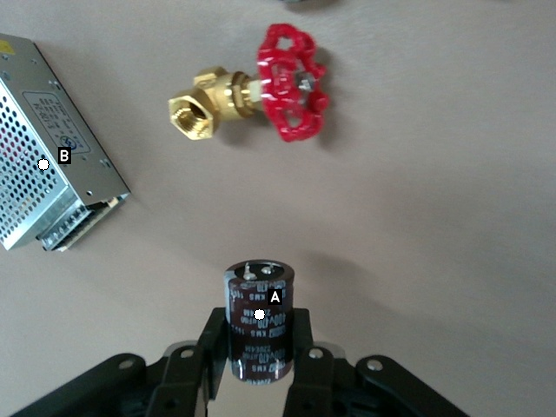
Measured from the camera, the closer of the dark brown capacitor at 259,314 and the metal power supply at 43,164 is the dark brown capacitor.
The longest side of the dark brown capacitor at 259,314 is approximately 5.2 cm.
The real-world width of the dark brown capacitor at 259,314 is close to 2.7 cm.
